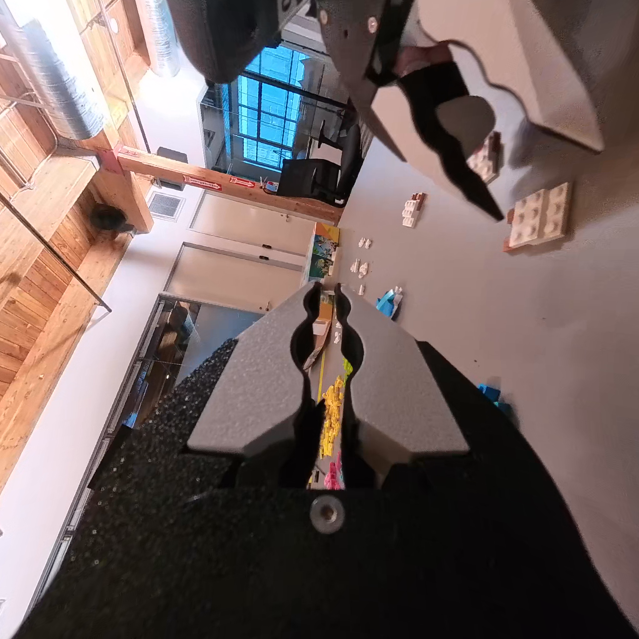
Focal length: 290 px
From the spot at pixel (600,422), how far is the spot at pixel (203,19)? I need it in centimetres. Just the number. 21.2
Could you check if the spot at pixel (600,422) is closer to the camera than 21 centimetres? Yes
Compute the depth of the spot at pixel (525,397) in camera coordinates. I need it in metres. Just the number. 0.130
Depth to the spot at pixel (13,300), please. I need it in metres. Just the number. 3.051
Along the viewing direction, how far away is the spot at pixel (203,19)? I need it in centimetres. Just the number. 11.2
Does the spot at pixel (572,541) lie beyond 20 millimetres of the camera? Yes
